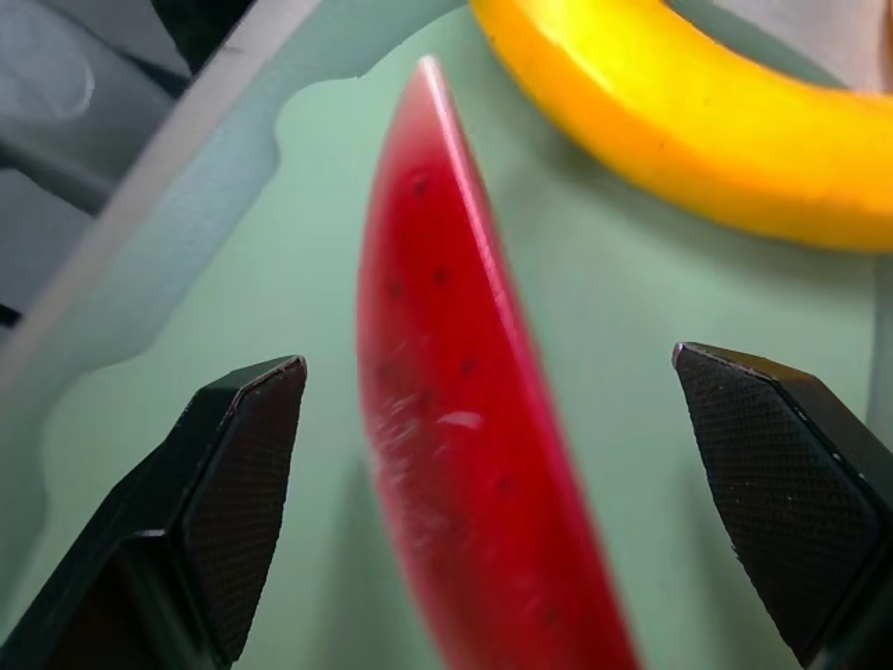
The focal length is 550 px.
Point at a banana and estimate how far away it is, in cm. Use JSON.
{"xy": [770, 154], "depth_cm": 12.8}
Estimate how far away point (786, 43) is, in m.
0.177
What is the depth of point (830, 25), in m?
0.183
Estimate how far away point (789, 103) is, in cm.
12.8
